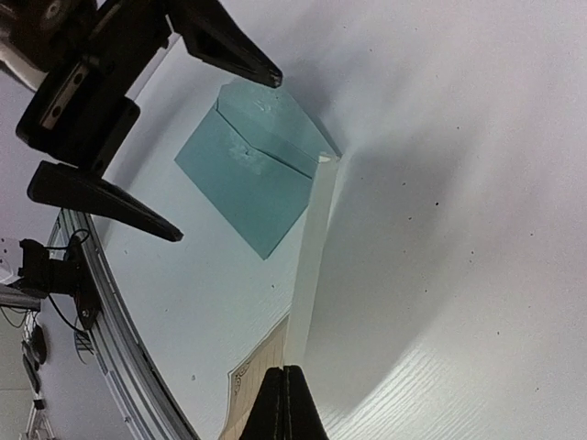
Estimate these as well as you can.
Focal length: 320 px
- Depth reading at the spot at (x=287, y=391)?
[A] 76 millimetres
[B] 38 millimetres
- [A]
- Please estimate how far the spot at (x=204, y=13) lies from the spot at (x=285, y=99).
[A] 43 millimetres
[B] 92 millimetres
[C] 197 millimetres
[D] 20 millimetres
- [C]
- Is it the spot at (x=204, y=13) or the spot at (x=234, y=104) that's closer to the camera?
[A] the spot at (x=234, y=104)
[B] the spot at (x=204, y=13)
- [B]
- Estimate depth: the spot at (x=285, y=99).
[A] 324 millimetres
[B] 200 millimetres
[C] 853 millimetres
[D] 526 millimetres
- [A]
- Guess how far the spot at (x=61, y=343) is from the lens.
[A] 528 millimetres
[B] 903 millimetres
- [A]
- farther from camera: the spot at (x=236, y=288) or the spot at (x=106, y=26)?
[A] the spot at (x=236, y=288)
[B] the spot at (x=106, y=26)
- [A]
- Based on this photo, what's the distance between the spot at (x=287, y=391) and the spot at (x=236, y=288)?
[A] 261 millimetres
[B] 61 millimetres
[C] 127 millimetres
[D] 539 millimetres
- [A]
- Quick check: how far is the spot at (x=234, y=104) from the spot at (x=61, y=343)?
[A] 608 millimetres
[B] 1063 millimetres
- [A]
